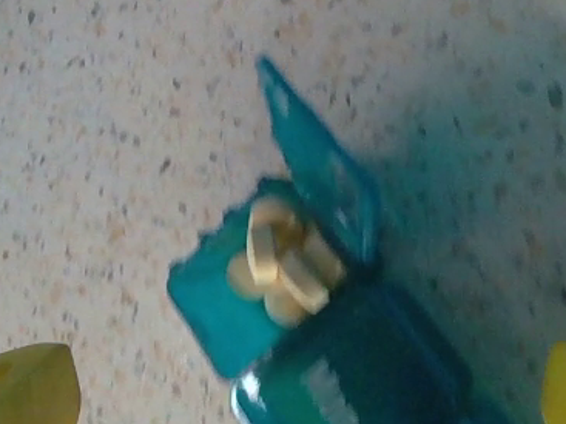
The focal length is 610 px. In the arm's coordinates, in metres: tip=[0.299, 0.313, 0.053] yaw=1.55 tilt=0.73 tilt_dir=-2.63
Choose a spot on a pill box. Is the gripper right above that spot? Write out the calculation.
Pill box: pixel (344, 392)
Spot straight below the gripper: (353, 352)
Gap right in the image ~ -0.002 m
Gap up in the image ~ -0.007 m
Image right, in the arm's axes = (cos(yaw), sin(yaw)) = (cos(1.55), sin(1.55)) = (0.021, 1.000)
Image up, in the arm's axes = (-sin(yaw), cos(yaw)) = (-1.000, 0.021)
Move = gap right * image right + gap up * image up = -0.002 * (0.021, 1.000) + (-0.007) * (-1.000, 0.021) = (0.007, -0.002) m
Target = tip + move = (0.299, 0.313) + (0.007, -0.002) = (0.306, 0.311) m
Distance to move = sqrt(0.007**2 + (-0.002)**2) = 0.007 m
Lined up (within 0.02 m)? 0.007 < 0.02, so yes
